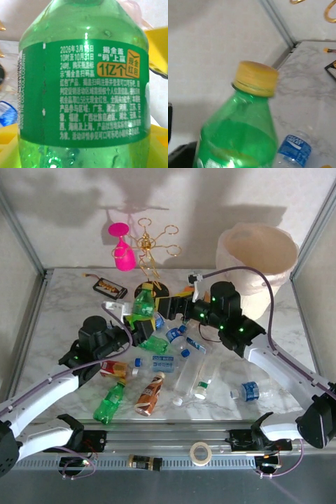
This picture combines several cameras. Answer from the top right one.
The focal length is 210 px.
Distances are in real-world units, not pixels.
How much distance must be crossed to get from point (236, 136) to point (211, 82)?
60.0cm

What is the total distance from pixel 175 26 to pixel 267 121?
22.52 inches

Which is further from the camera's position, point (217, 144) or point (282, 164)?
point (282, 164)

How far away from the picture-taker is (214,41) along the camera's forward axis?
700 millimetres

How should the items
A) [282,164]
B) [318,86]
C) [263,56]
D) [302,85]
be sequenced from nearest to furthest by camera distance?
[282,164] < [318,86] < [302,85] < [263,56]

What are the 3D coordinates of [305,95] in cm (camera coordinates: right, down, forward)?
(15.5, 3.4, 58.7)

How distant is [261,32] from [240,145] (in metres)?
0.700

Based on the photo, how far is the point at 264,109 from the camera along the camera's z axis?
145mm

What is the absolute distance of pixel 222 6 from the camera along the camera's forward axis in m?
0.692

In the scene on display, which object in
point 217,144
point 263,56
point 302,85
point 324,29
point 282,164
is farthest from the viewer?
point 263,56

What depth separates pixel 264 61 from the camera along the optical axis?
2.712 ft

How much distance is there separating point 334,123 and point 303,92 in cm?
15.5

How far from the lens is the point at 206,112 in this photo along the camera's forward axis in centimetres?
73.1

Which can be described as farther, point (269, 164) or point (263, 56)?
point (263, 56)

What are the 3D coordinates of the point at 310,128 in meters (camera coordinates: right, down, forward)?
(0.145, 0.110, 0.501)

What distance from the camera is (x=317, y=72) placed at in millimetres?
624

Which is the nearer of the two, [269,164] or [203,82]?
[269,164]

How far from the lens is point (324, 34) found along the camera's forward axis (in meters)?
0.700

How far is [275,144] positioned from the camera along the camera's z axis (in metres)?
0.146

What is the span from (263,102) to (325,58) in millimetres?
558

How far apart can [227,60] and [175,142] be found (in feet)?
1.079

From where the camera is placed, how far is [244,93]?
143mm

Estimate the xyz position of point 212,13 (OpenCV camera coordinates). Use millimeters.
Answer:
(-130, -229, 677)
